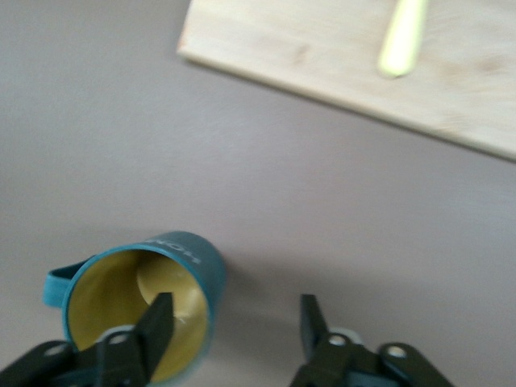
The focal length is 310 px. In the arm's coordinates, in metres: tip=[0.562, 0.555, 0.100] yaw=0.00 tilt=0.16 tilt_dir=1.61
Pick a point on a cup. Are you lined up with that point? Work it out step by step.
Cup: at (141, 302)
Going straight down, the gripper lands at: (247, 268)
Error right in the image ≈ -0.089 m
Error up in the image ≈ -0.025 m
Image right, in the arm's axes = (cos(yaw), sin(yaw)) = (cos(0.00), sin(0.00)) = (1.000, 0.000)
Image up, in the arm's axes = (-sin(yaw), cos(yaw)) = (0.000, 1.000)
Move = error right * image right + error up * image up = -0.089 * (1.000, 0.000) + (-0.025) * (0.000, 1.000) = (-0.089, -0.025) m
New position = tip + move = (0.562, 0.555) + (-0.089, -0.025) = (0.473, 0.530) m
Length of the move = sqrt((-0.089)^2 + (-0.025)^2) = 0.092 m
Lined up (within 0.02 m)? 0.092 >= 0.02, so no
